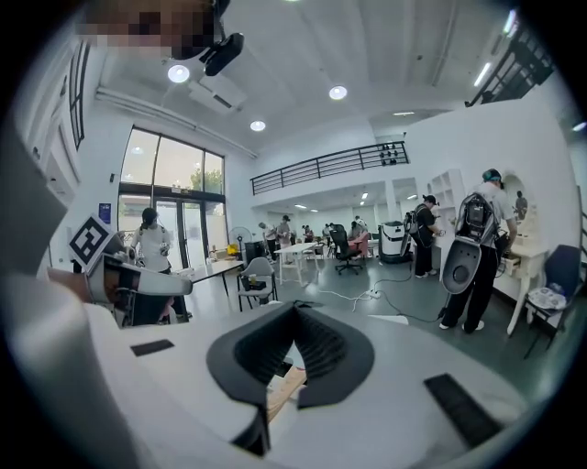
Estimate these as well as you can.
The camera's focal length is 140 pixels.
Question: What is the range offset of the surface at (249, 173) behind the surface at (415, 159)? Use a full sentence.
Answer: The depth offset of the surface at (249, 173) relative to the surface at (415, 159) is 3.01 metres.

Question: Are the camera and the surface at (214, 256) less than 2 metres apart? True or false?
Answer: false

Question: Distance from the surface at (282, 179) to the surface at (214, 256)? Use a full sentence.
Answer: Taking depth into account, the surface at (214, 256) and the surface at (282, 179) are 3.62 metres apart.

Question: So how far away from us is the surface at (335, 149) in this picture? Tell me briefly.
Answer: The depth at the surface at (335, 149) is 4.19 metres.

